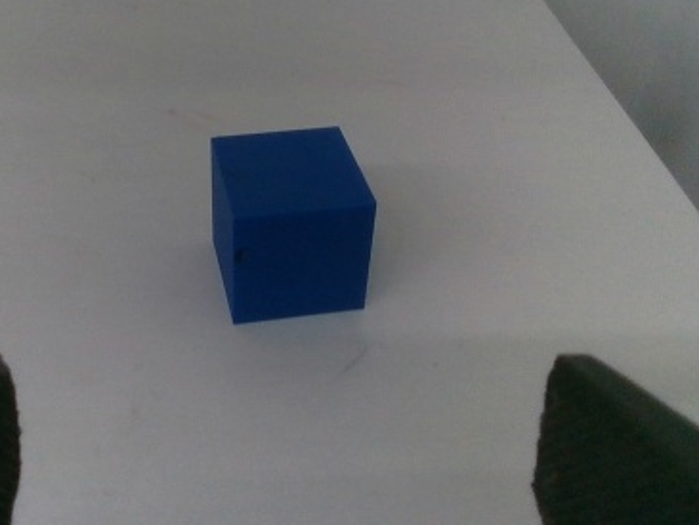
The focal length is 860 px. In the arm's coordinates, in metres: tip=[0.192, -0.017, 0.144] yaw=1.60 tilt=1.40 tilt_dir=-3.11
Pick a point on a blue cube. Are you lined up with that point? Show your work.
Blue cube: pixel (287, 226)
Going straight down, the gripper lands: below the image
Offset right in the image ≈ 0.010 m
Offset up in the image ≈ 0.156 m
Image right, in the arm's axes = (cos(yaw), sin(yaw)) = (cos(1.60), sin(1.60)) = (-0.029, 1.000)
Image up, in the arm's axes = (-sin(yaw), cos(yaw)) = (-1.000, -0.029)
Move = offset right * image right + offset up * image up = 0.010 * (-0.029, 1.000) + 0.156 * (-1.000, -0.029) = (-0.156, 0.005) m
Target = tip + move = (0.192, -0.017) + (-0.156, 0.005) = (0.036, -0.012) m
Distance to move = sqrt((-0.156)^2 + 0.005^2) = 0.156 m
Lined up (within 0.02 m)? 0.156 >= 0.02, so no
